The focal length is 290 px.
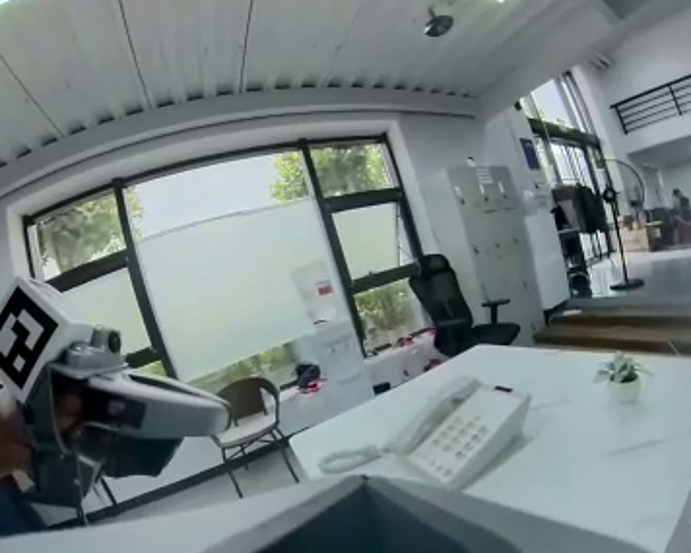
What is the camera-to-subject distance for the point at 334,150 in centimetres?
305.7

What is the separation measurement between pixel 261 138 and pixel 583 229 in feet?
13.672

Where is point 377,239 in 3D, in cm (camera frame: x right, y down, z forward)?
(32.7, -38.8, 307.9)

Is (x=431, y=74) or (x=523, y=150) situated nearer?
(x=431, y=74)

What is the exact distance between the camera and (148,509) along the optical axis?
1626mm

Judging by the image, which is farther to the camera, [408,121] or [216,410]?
[408,121]

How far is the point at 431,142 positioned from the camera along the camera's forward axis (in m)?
3.056

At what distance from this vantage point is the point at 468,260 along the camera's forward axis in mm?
2486

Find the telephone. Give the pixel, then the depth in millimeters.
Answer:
[460,427], 413 millimeters

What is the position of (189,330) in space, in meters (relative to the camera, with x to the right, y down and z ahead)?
(-1.329, 0.419, 2.336)

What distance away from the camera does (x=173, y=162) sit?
247.8 centimetres

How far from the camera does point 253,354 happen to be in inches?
97.58

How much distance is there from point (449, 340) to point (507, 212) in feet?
5.240

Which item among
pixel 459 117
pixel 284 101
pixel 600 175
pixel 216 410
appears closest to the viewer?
pixel 216 410

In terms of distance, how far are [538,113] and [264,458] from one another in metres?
6.386

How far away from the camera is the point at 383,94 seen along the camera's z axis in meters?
2.834

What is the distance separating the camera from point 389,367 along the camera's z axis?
2.402 m

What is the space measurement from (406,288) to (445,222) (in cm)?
81.9
